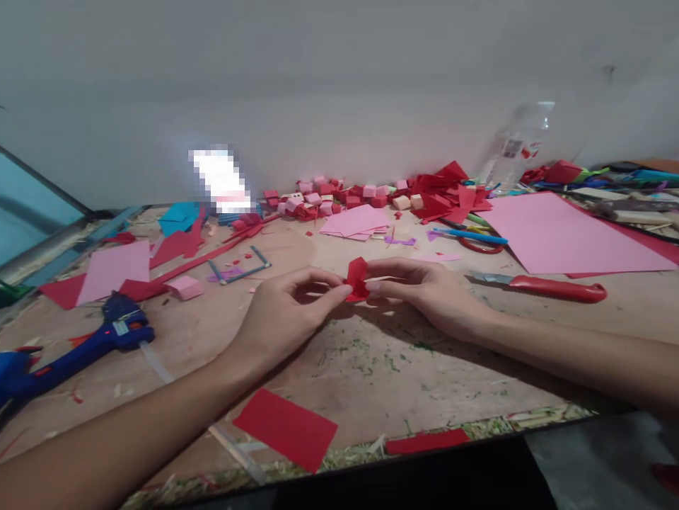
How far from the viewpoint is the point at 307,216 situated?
0.477 m

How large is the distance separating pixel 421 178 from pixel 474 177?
17.5 cm

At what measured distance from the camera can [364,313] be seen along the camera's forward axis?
0.281m

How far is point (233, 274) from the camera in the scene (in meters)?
0.356

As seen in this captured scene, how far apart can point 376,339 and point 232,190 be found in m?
0.513

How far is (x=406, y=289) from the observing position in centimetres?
21.6

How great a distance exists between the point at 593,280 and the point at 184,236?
698mm

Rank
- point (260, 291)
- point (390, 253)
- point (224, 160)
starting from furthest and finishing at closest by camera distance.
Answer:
point (224, 160) > point (390, 253) > point (260, 291)

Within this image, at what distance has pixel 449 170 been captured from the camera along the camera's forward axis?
0.506 m

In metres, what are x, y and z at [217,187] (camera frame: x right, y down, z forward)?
(-0.278, -0.204, 0.535)

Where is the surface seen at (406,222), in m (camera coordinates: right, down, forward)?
(0.138, -0.086, 0.446)

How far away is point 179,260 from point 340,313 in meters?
0.312

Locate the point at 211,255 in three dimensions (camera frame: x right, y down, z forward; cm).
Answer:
(-22.1, 0.1, 40.8)

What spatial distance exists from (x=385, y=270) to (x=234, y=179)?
0.470 m

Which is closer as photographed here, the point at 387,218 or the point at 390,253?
the point at 390,253

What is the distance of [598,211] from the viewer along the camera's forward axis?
1.381 feet

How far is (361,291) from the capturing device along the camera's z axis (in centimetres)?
26.4

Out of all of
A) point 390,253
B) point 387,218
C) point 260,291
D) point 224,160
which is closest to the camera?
point 260,291

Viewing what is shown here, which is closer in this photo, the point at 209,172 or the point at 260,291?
the point at 260,291

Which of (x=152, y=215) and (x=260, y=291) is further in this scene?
(x=152, y=215)

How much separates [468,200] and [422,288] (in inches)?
15.45

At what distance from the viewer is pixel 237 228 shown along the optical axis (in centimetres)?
46.4

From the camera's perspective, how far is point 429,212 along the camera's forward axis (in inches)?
18.26
